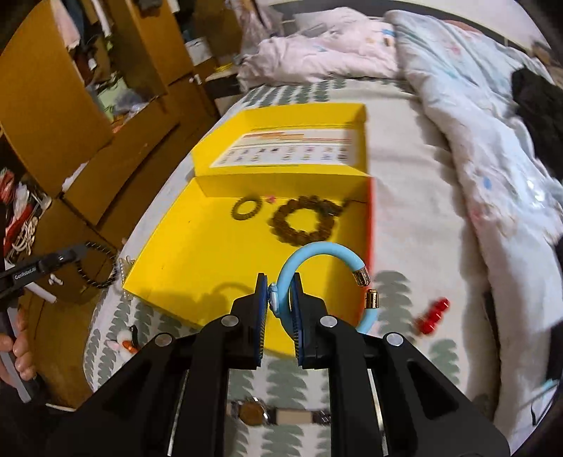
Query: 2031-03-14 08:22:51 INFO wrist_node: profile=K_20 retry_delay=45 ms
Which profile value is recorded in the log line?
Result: The recorded profile value is K_20.
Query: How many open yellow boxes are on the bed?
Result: There is one open yellow box on the bed.
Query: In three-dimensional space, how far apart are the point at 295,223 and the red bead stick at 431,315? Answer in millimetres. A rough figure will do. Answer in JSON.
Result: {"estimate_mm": 235}
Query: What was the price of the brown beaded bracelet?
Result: The photo cannot show its price.
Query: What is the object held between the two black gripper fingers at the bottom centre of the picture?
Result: It is a light blue, curved band with metallic ends.
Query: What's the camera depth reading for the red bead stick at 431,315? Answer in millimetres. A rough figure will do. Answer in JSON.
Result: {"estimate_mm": 193}
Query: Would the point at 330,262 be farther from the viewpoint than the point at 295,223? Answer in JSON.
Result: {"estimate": false}
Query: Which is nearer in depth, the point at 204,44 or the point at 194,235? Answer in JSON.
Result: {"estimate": "point at 194,235"}
